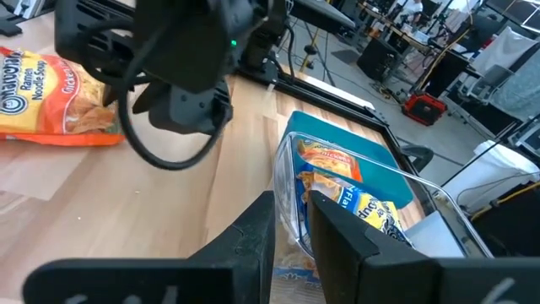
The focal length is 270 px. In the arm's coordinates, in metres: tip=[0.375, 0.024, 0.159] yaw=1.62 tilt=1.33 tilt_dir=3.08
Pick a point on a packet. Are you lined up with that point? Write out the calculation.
Packet: pixel (323, 156)
Going straight down, the gripper lands: below the picture
Gap right in the picture ≈ 0.085 m
Gap up in the picture ≈ 0.161 m
Picture right, in the arm's axes = (cos(yaw), sin(yaw)) = (cos(1.62), sin(1.62)) = (-0.049, 0.999)
Picture up, in the arm's axes = (-sin(yaw), cos(yaw)) = (-0.999, -0.049)
Move = gap right × picture right + gap up × picture up = 0.085 × (-0.049, 0.999) + 0.161 × (-0.999, -0.049) = (-0.165, 0.077) m
Goal = tip + move = (0.375, 0.024) + (-0.165, 0.077) = (0.210, 0.101) m
Distance to move = √((-0.165)² + 0.077²) = 0.182 m
Lined up (within 0.02 m)? 0.182 ≥ 0.02, so no
